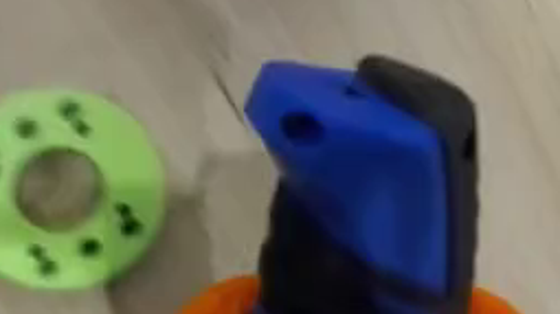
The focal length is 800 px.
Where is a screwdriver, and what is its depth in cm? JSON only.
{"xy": [359, 253], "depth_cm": 15.5}
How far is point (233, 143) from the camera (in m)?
0.384
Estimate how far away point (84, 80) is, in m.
0.360
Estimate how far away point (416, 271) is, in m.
0.154
